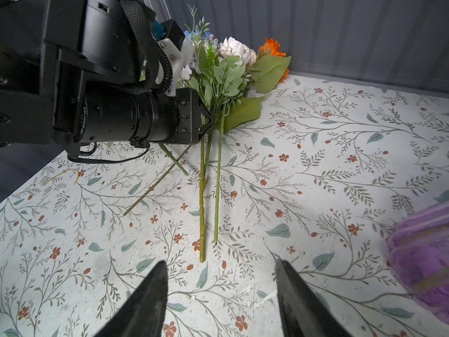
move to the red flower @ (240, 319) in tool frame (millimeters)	22 to the right, 171 down, 62 forward
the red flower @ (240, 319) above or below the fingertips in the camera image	below
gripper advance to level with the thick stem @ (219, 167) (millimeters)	234
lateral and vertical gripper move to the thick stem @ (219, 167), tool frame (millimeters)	4 to the left, 73 down
